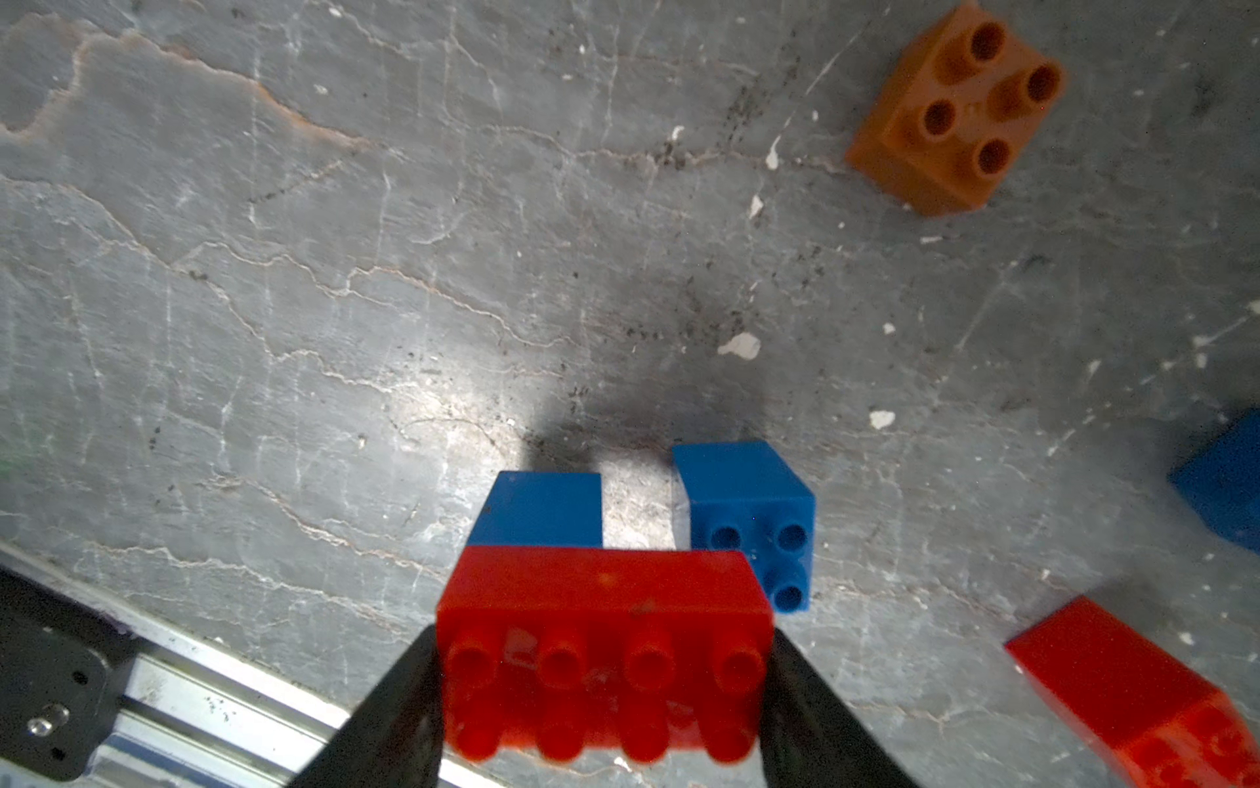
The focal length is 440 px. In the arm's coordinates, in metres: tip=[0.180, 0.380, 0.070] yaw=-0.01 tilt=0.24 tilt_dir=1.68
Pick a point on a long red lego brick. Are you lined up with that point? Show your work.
Long red lego brick: pixel (604, 615)
Where the gripper would land: (609, 646)
Gap right in the picture ≈ -0.001 m
Gap up in the picture ≈ 0.016 m
Picture right, in the arm's axes = (cos(yaw), sin(yaw)) = (cos(-0.01), sin(-0.01)) = (1.000, -0.010)
Picture up, in the arm's axes = (-sin(yaw), cos(yaw)) = (0.010, 1.000)
Move = gap right × picture right + gap up × picture up = -0.001 × (1.000, -0.010) + 0.016 × (0.010, 1.000) = (-0.001, 0.016) m
Goal = tip + move = (0.180, 0.380) + (-0.001, 0.016) = (0.179, 0.396) m
Distance to move = √((-0.001)² + 0.016²) = 0.016 m
Lined up (within 0.02 m)? 0.016 < 0.02, so yes
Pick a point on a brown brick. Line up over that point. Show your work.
Brown brick: pixel (955, 109)
Where the gripper would land: (609, 646)
Gap right in the picture ≈ 0.078 m
Gap up in the picture ≈ 0.109 m
Picture right, in the arm's axes = (cos(yaw), sin(yaw)) = (cos(-0.01), sin(-0.01)) = (1.000, -0.010)
Picture up, in the arm's axes = (-sin(yaw), cos(yaw)) = (0.010, 1.000)
Move = gap right × picture right + gap up × picture up = 0.078 × (1.000, -0.010) + 0.109 × (0.010, 1.000) = (0.079, 0.108) m
Goal = tip + move = (0.180, 0.380) + (0.079, 0.108) = (0.259, 0.488) m
Distance to move = √(0.079² + 0.108²) = 0.134 m
Lined up before moving (within 0.02 m)? 0.134 ≥ 0.02, so no
